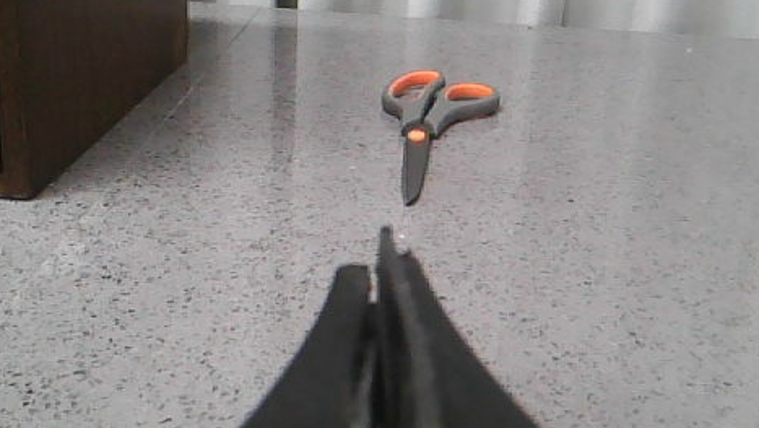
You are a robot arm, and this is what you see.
forward distance from the fingertips along the gripper's pointing direction to the scissors (centimetres):
39.8
left or right from the jaws to the scissors:
right
